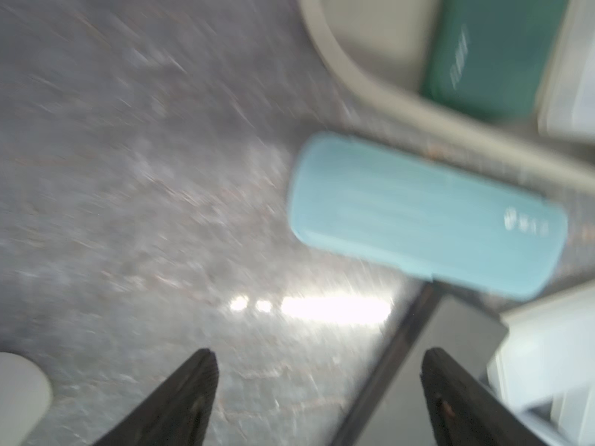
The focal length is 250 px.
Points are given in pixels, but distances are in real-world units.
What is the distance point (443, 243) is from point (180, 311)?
216 mm

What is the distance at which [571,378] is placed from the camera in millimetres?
205

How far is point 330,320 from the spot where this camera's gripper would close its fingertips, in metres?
0.126

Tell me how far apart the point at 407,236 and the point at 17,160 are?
0.930 feet

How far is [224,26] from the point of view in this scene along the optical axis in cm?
17.0

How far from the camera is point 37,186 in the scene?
19.3cm

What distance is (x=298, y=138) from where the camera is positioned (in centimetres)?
18.5

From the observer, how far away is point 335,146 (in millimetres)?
171

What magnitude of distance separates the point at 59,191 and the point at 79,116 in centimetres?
5.3

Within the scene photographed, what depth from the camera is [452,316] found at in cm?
19.2

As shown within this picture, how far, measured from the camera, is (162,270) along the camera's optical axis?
20.6 centimetres

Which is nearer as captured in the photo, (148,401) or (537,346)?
(148,401)

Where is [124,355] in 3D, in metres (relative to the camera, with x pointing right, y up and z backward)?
(-0.144, -0.104, -0.222)

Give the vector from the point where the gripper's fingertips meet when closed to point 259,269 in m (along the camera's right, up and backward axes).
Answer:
(-0.037, 0.014, -0.110)

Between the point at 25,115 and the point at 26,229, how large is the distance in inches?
3.01

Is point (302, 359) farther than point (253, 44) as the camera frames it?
Yes

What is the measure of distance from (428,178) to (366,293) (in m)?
0.100

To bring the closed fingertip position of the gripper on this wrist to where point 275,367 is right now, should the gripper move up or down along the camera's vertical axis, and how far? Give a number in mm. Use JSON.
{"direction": "down", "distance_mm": 70}

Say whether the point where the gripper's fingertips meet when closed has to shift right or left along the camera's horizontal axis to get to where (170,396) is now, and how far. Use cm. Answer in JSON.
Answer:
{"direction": "left", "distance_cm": 4.2}

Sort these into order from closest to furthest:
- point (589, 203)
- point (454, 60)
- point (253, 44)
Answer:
1. point (454, 60)
2. point (253, 44)
3. point (589, 203)

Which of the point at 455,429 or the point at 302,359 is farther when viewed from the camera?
the point at 302,359

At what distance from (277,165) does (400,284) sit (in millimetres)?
139

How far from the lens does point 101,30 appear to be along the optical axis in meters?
0.172

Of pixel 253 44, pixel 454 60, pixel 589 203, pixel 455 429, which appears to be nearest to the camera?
pixel 455 429

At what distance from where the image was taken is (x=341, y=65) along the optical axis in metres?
0.115

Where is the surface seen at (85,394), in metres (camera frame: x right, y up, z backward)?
(-0.180, -0.138, -0.230)

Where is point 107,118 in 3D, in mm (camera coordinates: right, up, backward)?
(-131, 68, -183)
